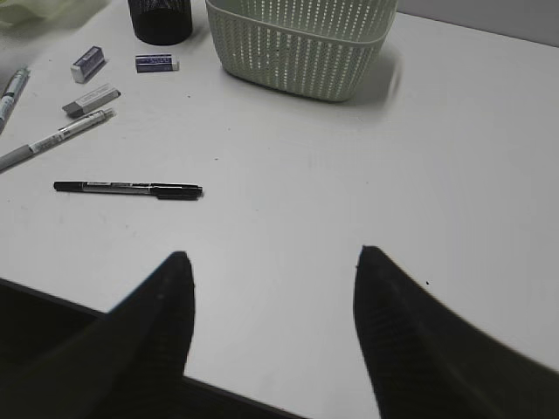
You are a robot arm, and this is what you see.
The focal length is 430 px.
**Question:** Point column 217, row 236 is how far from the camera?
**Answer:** 39 cm

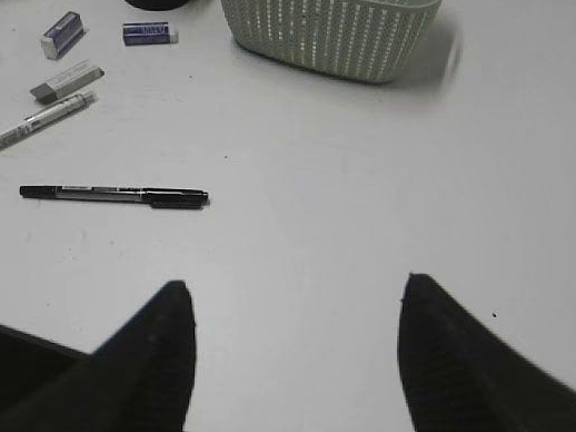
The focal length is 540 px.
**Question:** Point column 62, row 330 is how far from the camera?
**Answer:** 36 cm

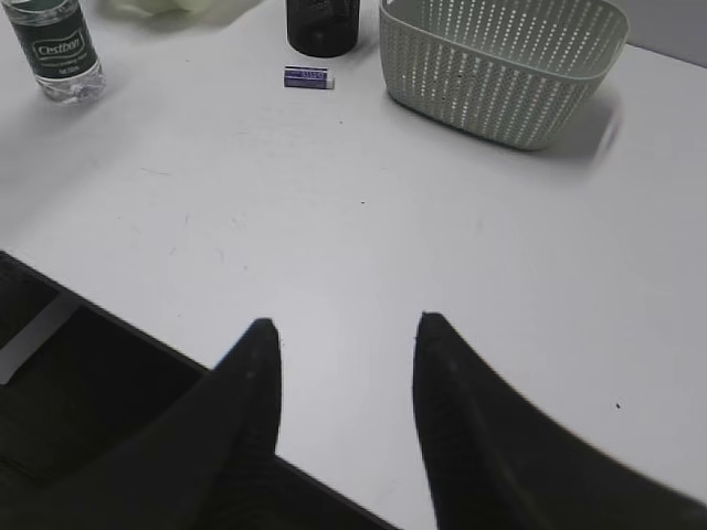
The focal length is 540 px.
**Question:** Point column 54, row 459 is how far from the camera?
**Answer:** 92 cm

